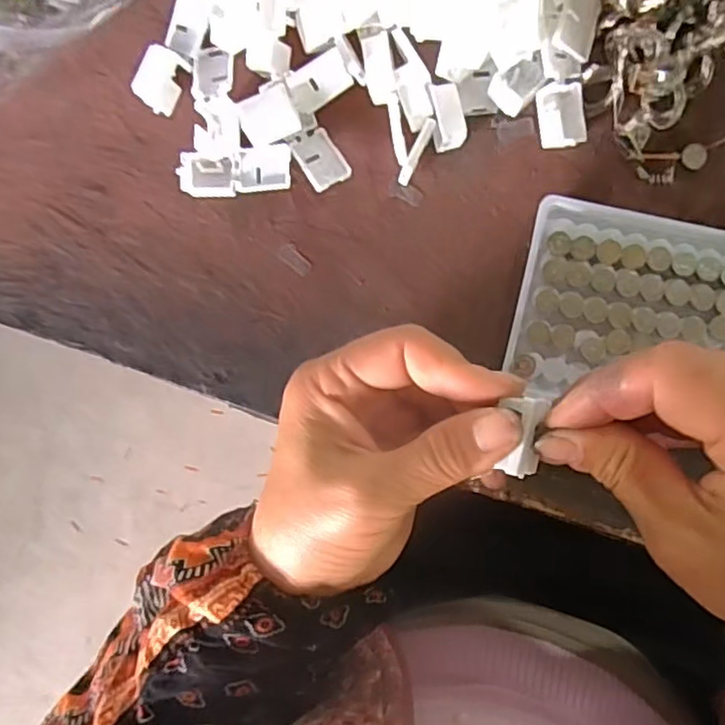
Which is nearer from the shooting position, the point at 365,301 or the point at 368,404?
the point at 368,404

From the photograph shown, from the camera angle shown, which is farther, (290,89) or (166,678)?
(290,89)

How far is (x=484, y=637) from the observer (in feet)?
1.150

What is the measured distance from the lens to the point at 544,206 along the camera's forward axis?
0.992 feet

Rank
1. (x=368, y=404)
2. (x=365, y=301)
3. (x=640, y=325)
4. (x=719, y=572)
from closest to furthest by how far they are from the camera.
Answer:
(x=719, y=572) < (x=368, y=404) < (x=640, y=325) < (x=365, y=301)

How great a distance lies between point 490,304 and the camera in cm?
31.5

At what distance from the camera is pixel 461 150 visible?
0.317 metres

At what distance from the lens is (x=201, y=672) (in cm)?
24.5

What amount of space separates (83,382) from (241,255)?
0.846 meters

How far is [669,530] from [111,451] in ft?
3.424

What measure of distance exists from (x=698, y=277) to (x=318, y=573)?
218mm

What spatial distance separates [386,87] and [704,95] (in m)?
0.149

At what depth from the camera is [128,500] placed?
1.089m

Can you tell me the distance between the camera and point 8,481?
111.9 cm

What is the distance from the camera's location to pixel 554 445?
0.667 feet

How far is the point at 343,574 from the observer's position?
0.228 metres

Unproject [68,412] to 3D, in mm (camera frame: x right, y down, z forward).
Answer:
(-490, 90, 1083)

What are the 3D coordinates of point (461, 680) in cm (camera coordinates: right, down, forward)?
(5.4, 17.4, 32.1)

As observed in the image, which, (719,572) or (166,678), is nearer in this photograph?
(719,572)

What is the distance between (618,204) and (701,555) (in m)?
0.189

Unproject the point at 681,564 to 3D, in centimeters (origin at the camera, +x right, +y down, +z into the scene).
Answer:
(9.8, 6.2, 18.0)

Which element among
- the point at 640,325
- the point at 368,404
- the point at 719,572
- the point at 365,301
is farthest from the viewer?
the point at 365,301

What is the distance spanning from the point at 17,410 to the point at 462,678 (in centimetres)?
104.5
